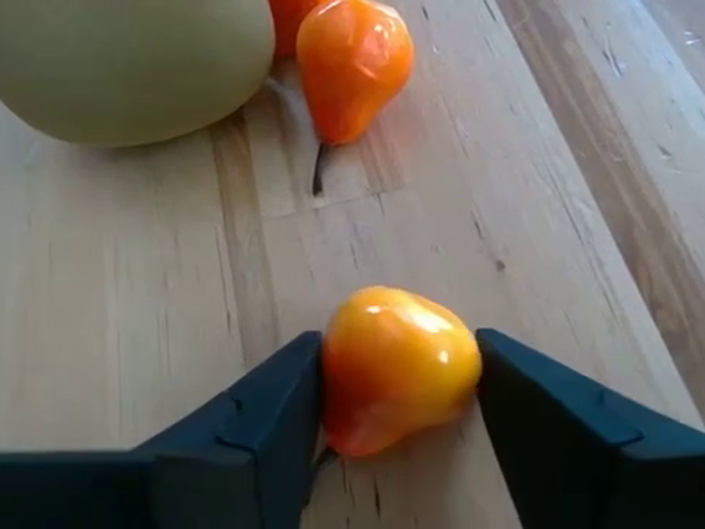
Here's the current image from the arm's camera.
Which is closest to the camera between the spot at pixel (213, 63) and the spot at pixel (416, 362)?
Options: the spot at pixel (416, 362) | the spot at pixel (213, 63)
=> the spot at pixel (416, 362)
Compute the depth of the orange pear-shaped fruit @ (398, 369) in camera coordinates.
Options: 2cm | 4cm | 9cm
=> 9cm
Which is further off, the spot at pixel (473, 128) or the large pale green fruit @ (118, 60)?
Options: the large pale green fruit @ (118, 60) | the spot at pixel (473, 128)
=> the spot at pixel (473, 128)
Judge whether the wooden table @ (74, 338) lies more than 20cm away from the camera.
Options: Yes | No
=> No
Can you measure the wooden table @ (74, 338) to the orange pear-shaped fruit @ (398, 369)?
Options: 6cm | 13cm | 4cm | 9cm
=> 9cm
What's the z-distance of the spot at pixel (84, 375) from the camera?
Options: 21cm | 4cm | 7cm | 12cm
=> 12cm
